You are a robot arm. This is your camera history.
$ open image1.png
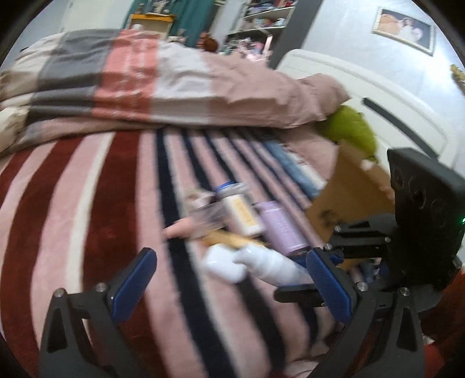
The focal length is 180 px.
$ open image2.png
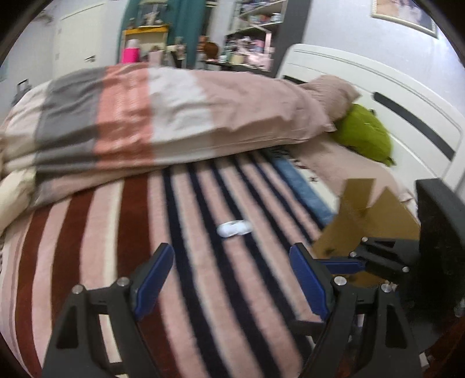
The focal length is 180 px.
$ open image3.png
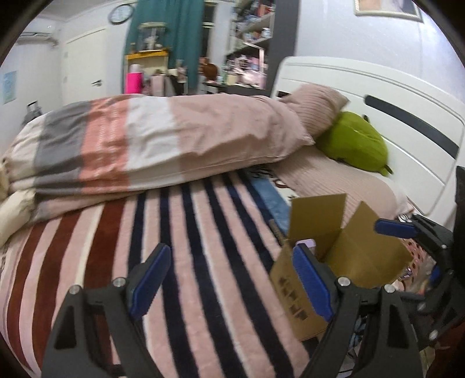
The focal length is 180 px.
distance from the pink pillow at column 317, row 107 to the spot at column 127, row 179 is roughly 668 mm
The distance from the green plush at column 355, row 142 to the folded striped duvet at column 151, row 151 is 704 mm.
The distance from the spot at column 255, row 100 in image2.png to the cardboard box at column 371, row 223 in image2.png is 485 mm.
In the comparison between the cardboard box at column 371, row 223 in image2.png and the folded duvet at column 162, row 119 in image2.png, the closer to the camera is the cardboard box.
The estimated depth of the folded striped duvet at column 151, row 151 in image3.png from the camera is 462 mm.
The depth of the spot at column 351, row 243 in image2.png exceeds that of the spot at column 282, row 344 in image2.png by 39 mm.
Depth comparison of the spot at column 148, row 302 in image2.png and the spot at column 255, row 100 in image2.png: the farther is the spot at column 255, row 100 in image2.png.
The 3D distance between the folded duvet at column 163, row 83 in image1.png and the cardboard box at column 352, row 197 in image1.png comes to 503 mm.
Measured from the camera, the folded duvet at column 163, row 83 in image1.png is 380 mm away.
